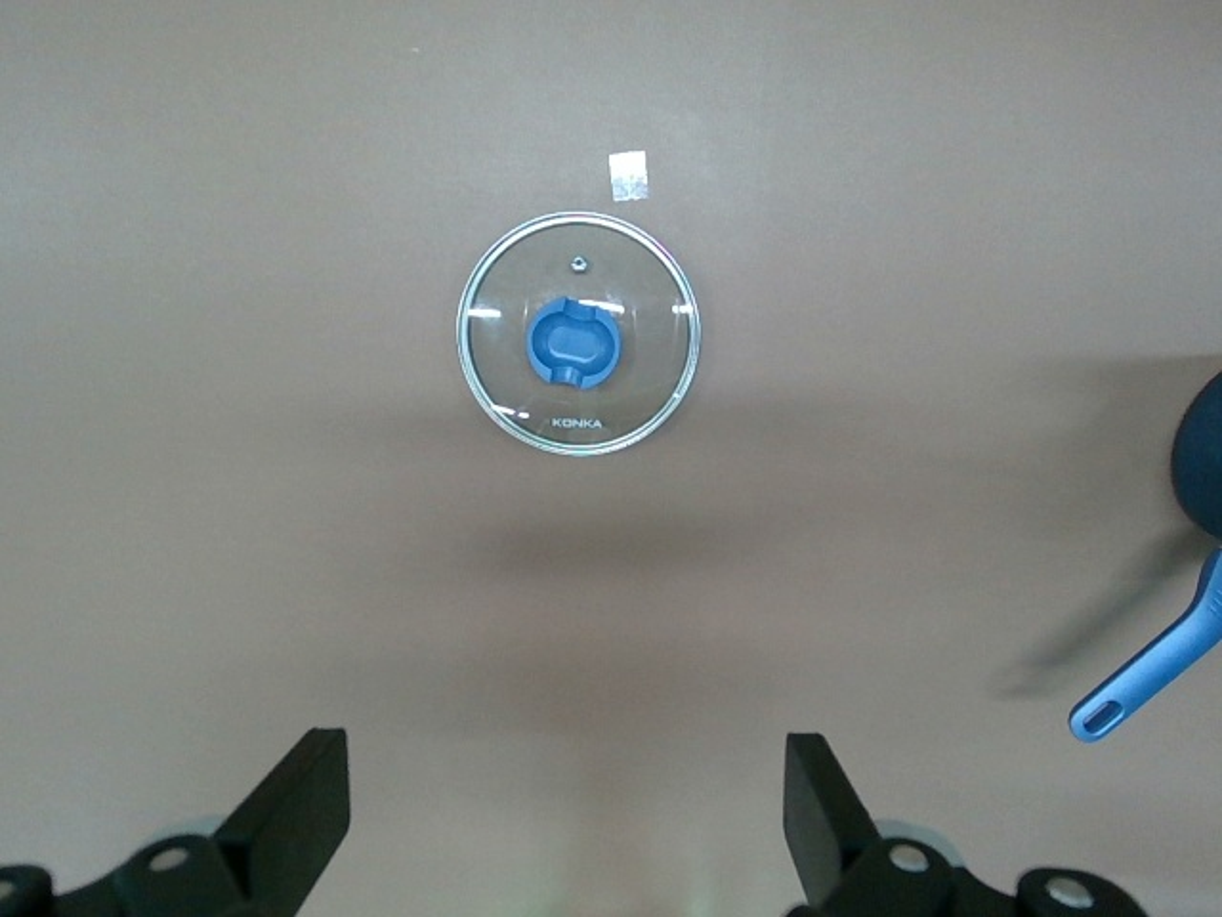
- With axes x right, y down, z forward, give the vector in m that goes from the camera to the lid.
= (-0.023, -0.087, 0.483)
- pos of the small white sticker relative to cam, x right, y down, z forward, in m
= (0.008, -0.196, 0.499)
